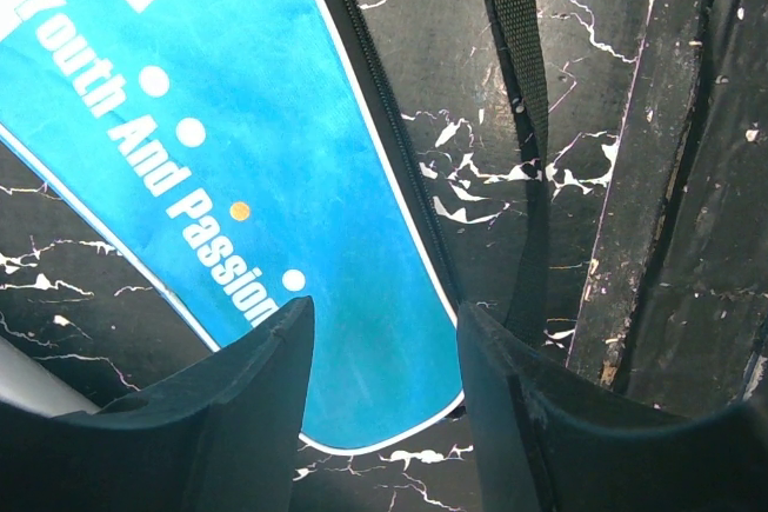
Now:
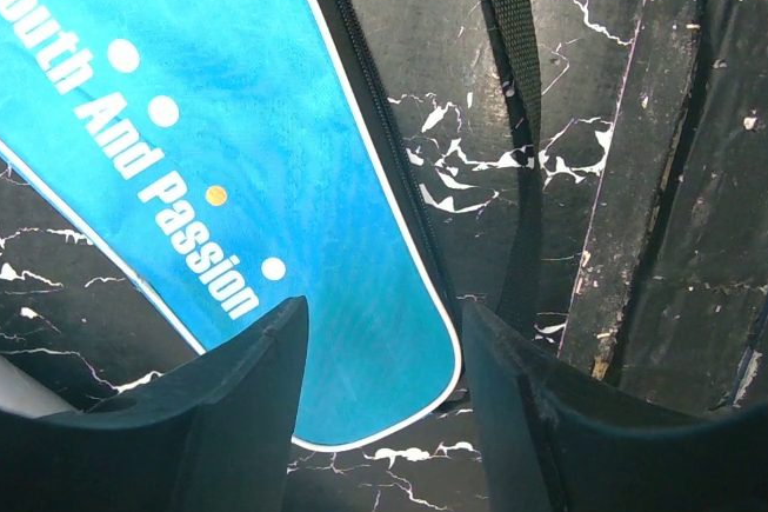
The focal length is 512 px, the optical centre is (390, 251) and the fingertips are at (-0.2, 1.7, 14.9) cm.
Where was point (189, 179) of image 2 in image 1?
[215, 196]
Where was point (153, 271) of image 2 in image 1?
[179, 282]
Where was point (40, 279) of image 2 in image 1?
[72, 288]
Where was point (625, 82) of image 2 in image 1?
[630, 98]
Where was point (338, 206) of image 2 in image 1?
[355, 219]
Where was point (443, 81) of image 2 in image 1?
[456, 99]
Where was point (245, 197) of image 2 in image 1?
[267, 212]
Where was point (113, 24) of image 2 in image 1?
[146, 51]
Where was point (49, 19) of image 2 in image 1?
[86, 48]
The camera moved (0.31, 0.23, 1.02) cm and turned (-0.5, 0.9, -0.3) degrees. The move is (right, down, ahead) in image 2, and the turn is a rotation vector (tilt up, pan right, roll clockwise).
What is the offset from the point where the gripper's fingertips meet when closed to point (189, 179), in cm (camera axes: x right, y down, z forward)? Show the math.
Same point in image 1: (215, 196)
Lens distortion: small
With the camera's turn undone = (215, 196) rotated by (0.5, -0.9, 0.3) degrees = (206, 190)
Shift in x = 206 - 189 = 17 px
Pixels from centre = 206 - 390 = -184 px
Depth = (focal length * move right - pixels from centre * move ahead) / shift = (512 * 0.31 - (-184) * 1.02) / 17 = (158.72 - (-187.68)) / 17 = 346.4 / 17 = 20.4 cm
Right of the camera = (x - centre x) * depth / focal length = (189 - 390) * 20.4 / 512 = -8.0 cm
Down from the camera = (y - centre y) * depth / focal length = (179 - 251) * 20.4 / 512 = -2.9 cm
From the fingertips = (right, down, depth) - fingertips = (-8.0, -2.9, 20.4) - (-0.2, 1.7, 14.9) = (-7.8, -4.6, 5.5) cm
Between the fingers? no
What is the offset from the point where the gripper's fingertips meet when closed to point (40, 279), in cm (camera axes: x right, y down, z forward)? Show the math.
Same point in image 1: (72, 288)
Lens distortion: small
With the camera's turn undone = (72, 288) rotated by (0.5, -0.9, 0.3) degrees = (61, 282)
Shift in x = 61 - 40 = 21 px
Pixels from centre = 61 - 390 = -329 px
Depth = (focal length * move right - pixels from centre * move ahead) / shift = (512 * 0.31 - (-329) * 1.02) / 21 = (158.72 - (-335.58)) / 21 = 494.3 / 21 = 23.5 cm
Right of the camera ≈ -16.2 cm
Down from the camera ≈ 1.3 cm
From the fingertips = (right, down, depth) - fingertips = (-16.2, 1.3, 23.5) - (-0.2, 1.7, 14.9) = (-16.0, -0.4, 8.6) cm
Between the fingers? no
